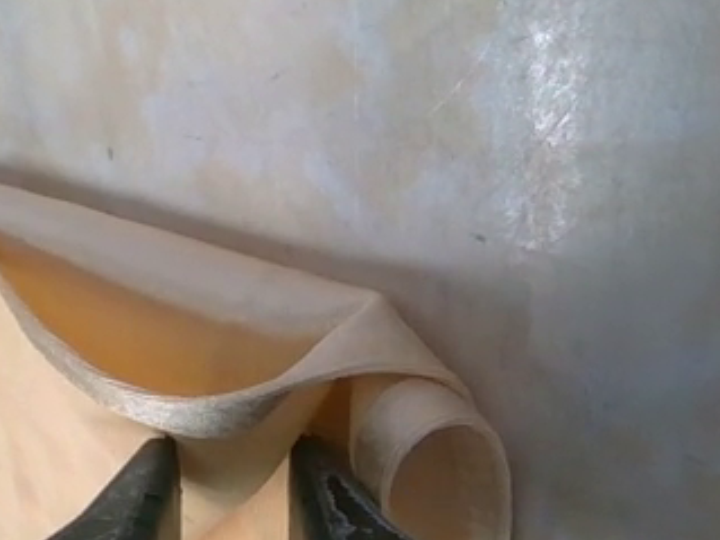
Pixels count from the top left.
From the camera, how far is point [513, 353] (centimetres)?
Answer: 12.1 cm.
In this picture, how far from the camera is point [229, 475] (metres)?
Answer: Estimated at 0.152 m.
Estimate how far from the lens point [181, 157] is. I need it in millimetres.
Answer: Estimated at 155 mm.
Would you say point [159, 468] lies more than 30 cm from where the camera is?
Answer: no
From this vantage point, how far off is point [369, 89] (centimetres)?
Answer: 12.3 cm.
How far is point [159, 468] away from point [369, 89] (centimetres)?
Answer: Around 5.5 cm.
